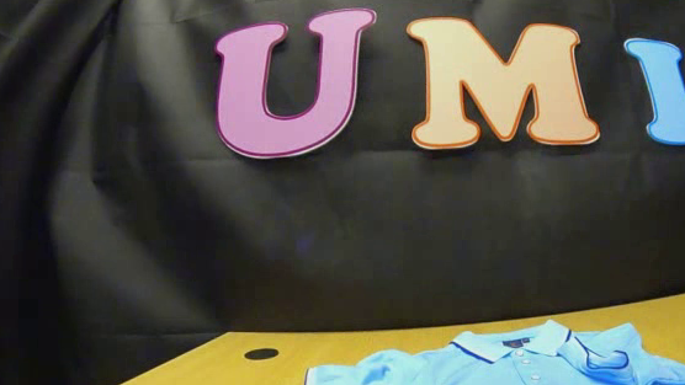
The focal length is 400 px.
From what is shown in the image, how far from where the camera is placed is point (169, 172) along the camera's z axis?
2.420 ft

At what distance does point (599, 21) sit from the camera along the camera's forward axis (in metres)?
0.617

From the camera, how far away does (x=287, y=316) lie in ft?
2.136

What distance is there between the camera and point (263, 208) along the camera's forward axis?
2.232 ft

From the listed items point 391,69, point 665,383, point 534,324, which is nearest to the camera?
point 665,383

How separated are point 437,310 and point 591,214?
32.4 cm

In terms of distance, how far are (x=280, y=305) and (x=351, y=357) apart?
7.80 inches

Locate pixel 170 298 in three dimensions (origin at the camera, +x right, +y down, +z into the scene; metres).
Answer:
(-0.353, 0.208, 0.699)

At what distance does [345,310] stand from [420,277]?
0.466 feet

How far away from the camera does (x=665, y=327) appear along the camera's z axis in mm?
358

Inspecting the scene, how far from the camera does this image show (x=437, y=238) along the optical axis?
0.613 metres

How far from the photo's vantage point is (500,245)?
59.0cm

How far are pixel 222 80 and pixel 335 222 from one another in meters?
0.400

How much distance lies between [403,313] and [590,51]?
2.165ft

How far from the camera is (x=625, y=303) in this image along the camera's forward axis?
0.532m

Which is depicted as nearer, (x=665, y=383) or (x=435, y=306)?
(x=665, y=383)

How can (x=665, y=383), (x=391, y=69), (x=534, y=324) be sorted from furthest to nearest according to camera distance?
(x=391, y=69), (x=534, y=324), (x=665, y=383)

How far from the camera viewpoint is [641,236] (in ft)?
1.765

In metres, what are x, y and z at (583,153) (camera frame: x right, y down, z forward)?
(0.403, -0.089, 0.582)

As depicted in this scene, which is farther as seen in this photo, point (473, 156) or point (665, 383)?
point (473, 156)

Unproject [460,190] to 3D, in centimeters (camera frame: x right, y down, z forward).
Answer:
(18.9, -0.6, 61.6)

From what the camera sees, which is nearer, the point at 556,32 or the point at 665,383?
the point at 665,383

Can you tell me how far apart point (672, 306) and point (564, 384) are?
348 mm
